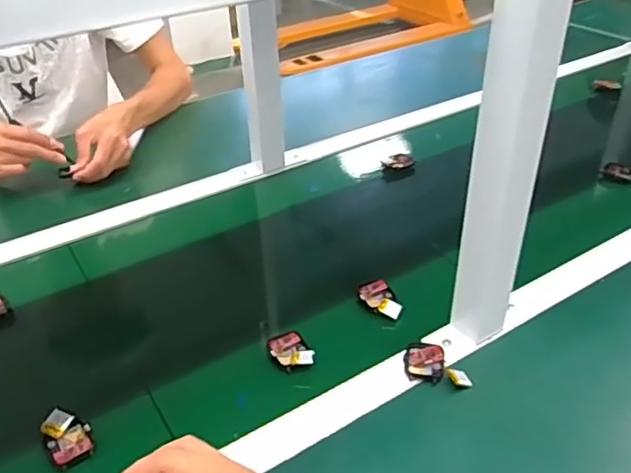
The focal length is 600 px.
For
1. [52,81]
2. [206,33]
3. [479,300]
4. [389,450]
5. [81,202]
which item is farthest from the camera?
[206,33]

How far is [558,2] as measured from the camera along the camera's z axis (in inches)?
16.67

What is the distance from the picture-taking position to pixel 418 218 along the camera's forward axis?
2.923 feet

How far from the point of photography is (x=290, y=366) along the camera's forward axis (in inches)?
22.92

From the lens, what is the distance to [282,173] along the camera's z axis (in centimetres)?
93.5

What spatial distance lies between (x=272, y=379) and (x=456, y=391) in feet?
0.576

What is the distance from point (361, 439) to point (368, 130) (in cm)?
50.6

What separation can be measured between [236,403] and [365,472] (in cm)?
14.1

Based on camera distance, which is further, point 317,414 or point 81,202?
point 81,202

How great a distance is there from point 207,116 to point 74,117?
0.824 feet

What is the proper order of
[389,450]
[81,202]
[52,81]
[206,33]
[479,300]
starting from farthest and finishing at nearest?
[206,33] → [52,81] → [81,202] → [479,300] → [389,450]

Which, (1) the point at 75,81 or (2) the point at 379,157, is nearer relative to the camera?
(2) the point at 379,157

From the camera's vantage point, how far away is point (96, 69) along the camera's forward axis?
108.0 centimetres

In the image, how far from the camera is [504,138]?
48.1 centimetres

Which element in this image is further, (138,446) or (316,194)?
(316,194)

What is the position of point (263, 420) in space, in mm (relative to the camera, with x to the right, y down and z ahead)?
(-49, 173, 564)

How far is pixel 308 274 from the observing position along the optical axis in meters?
0.988

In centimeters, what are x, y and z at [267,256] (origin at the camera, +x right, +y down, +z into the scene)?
(-8.0, 3.3, 100.5)

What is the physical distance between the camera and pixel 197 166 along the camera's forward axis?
1.053m

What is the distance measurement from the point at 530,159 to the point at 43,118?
86.6cm

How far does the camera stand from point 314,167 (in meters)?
0.927

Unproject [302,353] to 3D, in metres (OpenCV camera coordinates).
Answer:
(-0.012, 0.114, 0.581)

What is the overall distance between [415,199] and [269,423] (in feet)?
1.482
